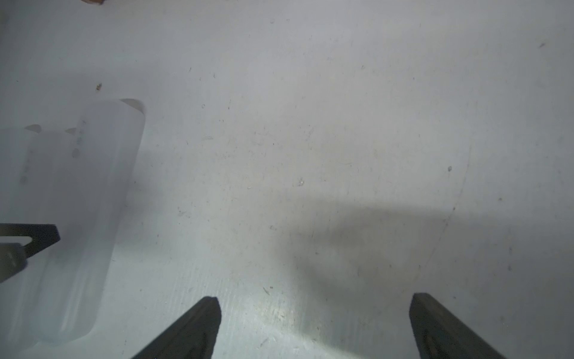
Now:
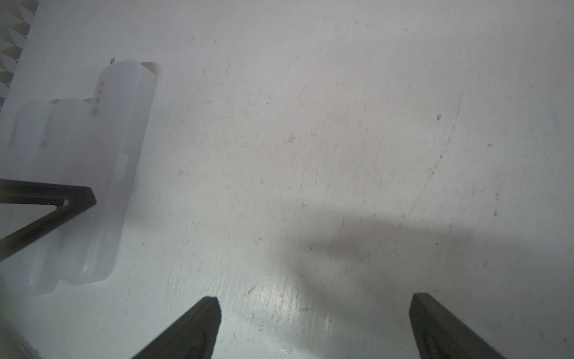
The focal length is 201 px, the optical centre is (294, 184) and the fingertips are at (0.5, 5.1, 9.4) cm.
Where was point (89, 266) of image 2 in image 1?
[69, 321]
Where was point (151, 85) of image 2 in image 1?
[139, 124]
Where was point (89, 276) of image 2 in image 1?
[69, 334]
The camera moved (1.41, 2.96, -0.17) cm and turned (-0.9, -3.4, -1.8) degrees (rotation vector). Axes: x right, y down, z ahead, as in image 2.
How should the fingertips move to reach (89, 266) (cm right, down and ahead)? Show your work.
Match in image 1: (69, 321)
Lens distortion: small, but non-square pixels can throw off triangulation
Depth by eye ≈ 18.6 cm
Right of the camera ≈ -19.1 cm
Down from the camera ≈ 7.1 cm
Offset = (right, down, depth) − fingertips = (-19.1, 7.1, 18.6) − (0.5, 5.1, 9.4) = (-19.6, 2.0, 9.2) cm
Would the fingertips close on that exact spot? no
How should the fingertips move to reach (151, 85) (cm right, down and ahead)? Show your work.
Match in image 1: (139, 124)
Lens distortion: small, but non-square pixels can throw off triangulation
Depth by eye ≈ 21.9 cm
Right of the camera ≈ -15.6 cm
Down from the camera ≈ -10.1 cm
Offset = (right, down, depth) − fingertips = (-15.6, -10.1, 21.9) − (0.5, 5.1, 9.4) = (-16.1, -15.2, 12.5) cm
Would the fingertips close on that exact spot? no
